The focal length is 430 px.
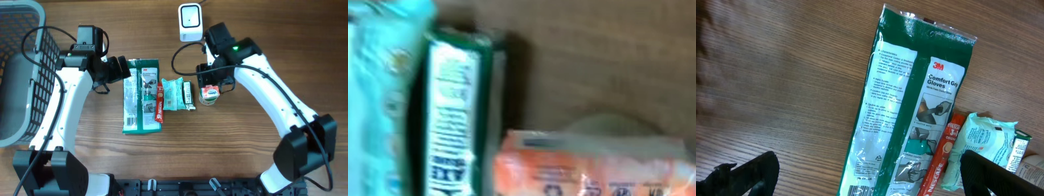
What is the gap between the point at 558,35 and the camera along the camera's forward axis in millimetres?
212

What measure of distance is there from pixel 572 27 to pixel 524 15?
0.079ft

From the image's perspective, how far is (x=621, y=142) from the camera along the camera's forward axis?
0.114 m

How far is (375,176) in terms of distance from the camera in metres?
0.207

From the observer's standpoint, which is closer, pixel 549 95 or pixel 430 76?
pixel 430 76

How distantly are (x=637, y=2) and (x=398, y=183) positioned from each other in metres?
0.141

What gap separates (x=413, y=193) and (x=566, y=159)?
12.4cm

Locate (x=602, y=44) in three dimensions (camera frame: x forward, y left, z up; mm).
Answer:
(208, -39, 26)

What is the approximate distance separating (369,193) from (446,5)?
100 mm

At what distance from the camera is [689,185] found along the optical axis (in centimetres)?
10.3

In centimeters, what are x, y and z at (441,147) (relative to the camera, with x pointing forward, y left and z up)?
(20.1, 3.7, -2.3)

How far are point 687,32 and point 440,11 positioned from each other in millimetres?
121

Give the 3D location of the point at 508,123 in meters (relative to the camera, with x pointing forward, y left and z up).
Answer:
(0.225, 0.006, -0.014)

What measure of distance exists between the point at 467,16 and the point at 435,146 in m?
0.067

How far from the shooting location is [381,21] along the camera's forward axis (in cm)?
19.7

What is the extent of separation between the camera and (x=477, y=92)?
19.5cm

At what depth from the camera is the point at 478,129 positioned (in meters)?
0.200

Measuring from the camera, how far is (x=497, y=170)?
11.4 cm

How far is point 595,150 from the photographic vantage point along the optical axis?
0.362ft

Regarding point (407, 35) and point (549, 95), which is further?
point (549, 95)
